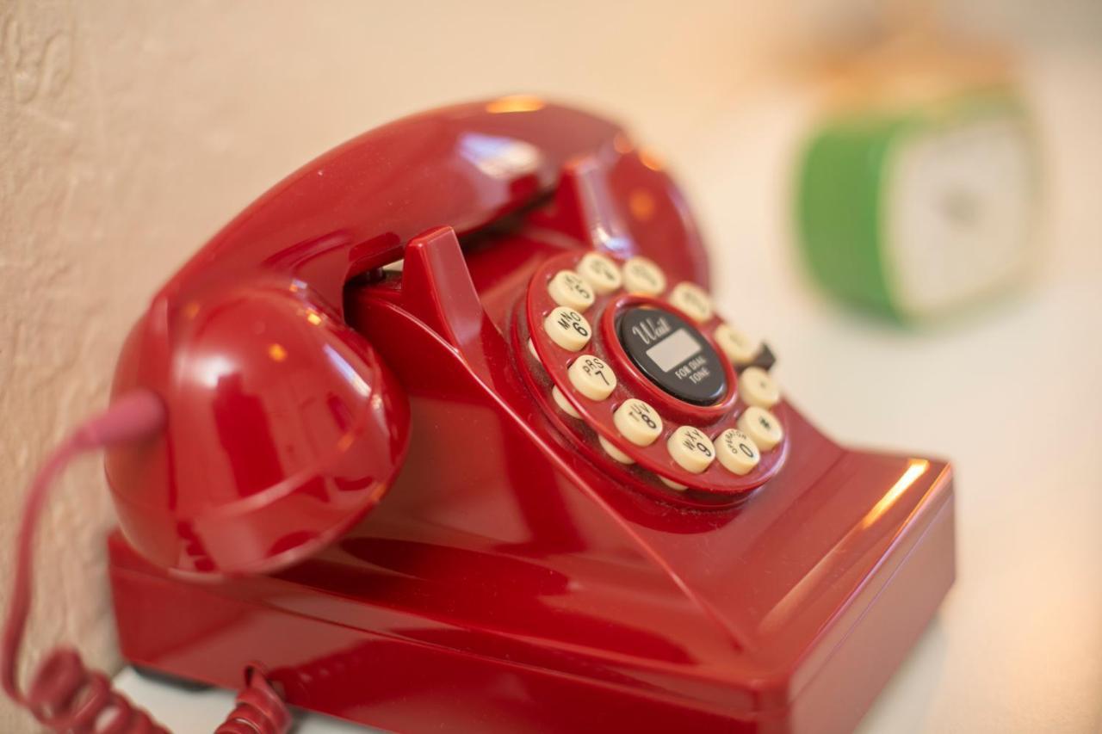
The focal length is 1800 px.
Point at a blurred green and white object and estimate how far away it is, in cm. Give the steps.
Pixel: (919, 187)
Edges: (897, 318), (944, 50)
Apparent span = √((944 - 897)² + (318 - 50)²) = 272 px
Real span ≈ 10.9 cm
Distance from the camera = focal length · real span / apparent span = 1800 · 10.9 / 272 = 72.1 cm
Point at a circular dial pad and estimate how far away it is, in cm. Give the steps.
Pixel: (650, 377)
Edges: (534, 278), (770, 476)
Apparent span = √((770 - 534)² + (476 - 278)²) = 308 px
Real span ≈ 8.7 cm
Distance from the camera = focal length · real span / apparent span = 1800 · 8.7 / 308 = 50.8 cm
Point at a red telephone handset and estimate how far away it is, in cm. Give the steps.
Pixel: (301, 344)
Edges: (138, 546), (516, 97)
Apparent span = √((516 - 138)² + (546 - 97)²) = 587 px
Real span ≈ 15.3 cm
Distance from the camera = focal length · real span / apparent span = 1800 · 15.3 / 587 = 46.9 cm
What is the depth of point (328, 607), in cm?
49.4
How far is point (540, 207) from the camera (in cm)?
57.4
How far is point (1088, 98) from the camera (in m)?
0.922
